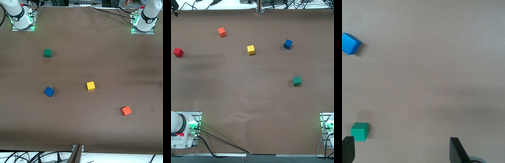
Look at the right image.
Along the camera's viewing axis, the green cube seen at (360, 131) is 570 mm out.
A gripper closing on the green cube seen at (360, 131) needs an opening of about 66 mm.
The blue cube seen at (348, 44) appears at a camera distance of 494 mm.
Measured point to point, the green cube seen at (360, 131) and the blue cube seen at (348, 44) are 301 mm apart.
